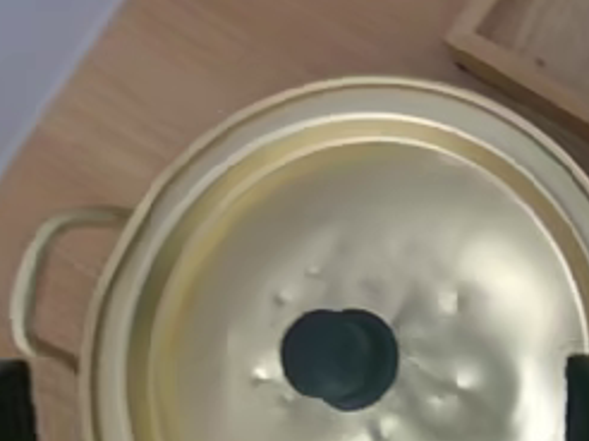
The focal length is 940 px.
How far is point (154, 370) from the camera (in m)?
0.285
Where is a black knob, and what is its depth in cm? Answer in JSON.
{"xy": [336, 351], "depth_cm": 23.9}
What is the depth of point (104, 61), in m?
0.400
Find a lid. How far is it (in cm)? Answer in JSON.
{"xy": [345, 303], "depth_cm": 26.6}
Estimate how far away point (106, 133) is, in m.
0.390
